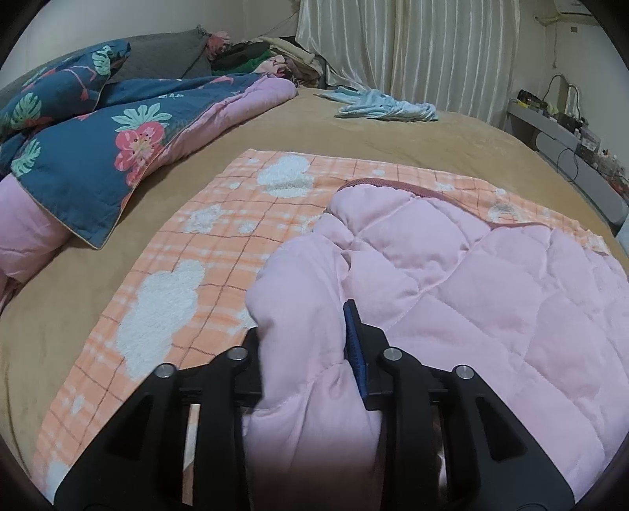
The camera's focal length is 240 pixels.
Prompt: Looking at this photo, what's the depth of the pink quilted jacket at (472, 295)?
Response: Estimated at 11.8 cm.

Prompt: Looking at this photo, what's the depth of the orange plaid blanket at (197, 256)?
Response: Estimated at 26.6 cm.

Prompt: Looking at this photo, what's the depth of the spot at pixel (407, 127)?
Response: Estimated at 67.6 cm.

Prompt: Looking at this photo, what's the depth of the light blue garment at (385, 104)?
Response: Estimated at 76.9 cm.

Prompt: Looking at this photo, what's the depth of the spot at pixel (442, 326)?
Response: Estimated at 10.6 cm.

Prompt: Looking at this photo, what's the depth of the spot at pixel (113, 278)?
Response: Estimated at 23.9 cm.

